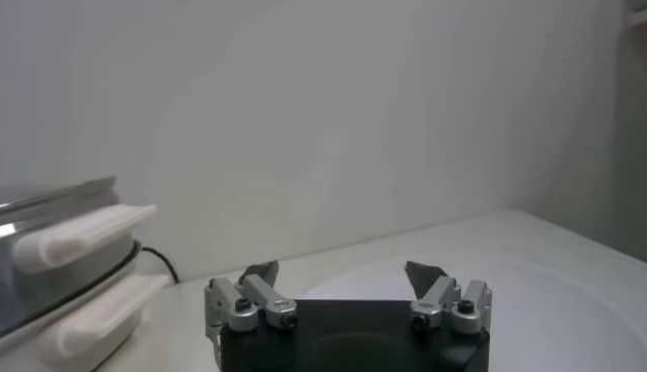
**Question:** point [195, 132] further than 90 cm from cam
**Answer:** No.

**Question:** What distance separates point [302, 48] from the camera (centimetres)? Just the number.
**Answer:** 54.3

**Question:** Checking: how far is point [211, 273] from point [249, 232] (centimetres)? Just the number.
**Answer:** 10.7

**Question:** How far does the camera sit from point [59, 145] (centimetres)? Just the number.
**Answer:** 58.6

